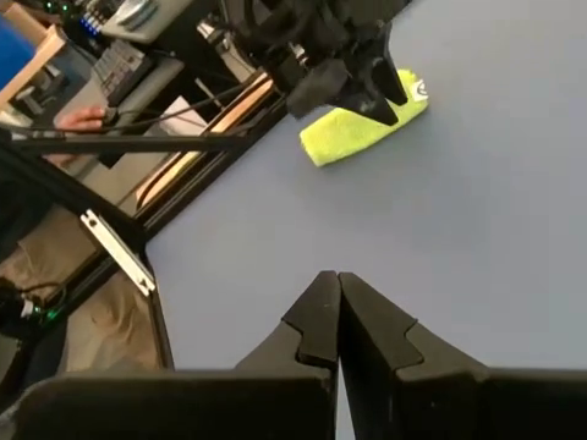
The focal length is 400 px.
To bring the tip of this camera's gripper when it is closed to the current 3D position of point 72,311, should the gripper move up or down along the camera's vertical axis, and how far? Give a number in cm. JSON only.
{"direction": "down", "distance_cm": 13.0}

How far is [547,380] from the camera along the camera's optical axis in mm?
34

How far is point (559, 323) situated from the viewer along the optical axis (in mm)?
270

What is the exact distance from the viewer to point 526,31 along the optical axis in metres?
0.46

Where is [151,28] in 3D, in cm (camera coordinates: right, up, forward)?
(-29.5, 39.7, 81.6)

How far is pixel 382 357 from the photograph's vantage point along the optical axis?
0.06 meters

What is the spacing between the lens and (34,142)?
1.601 feet

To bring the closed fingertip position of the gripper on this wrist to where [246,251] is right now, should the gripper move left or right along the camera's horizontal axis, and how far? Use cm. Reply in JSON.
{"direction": "left", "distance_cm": 7.1}

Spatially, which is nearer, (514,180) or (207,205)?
(514,180)

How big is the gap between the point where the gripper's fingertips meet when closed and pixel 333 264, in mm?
309

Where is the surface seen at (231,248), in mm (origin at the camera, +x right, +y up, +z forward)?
(-82, -38, 529)

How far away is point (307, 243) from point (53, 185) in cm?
35.3

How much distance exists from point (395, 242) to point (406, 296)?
6.1 cm

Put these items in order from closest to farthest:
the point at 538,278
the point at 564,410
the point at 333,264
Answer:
the point at 564,410 → the point at 538,278 → the point at 333,264

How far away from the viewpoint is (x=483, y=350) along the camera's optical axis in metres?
0.29

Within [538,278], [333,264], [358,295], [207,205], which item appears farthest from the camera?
[207,205]

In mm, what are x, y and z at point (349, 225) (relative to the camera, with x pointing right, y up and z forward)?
(61, -6, 435)

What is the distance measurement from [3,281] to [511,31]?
0.83 m

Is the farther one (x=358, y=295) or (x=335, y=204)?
(x=335, y=204)

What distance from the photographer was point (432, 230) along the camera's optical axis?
14.61 inches

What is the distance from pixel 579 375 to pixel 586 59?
473 mm

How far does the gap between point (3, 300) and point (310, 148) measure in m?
0.55

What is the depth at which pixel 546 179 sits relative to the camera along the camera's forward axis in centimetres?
33.7

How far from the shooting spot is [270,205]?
0.54 meters

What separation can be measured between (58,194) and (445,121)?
1.656 ft

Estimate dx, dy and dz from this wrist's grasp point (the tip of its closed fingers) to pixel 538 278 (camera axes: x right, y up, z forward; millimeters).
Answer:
(174, -25, 185)

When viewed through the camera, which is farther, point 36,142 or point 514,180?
point 36,142
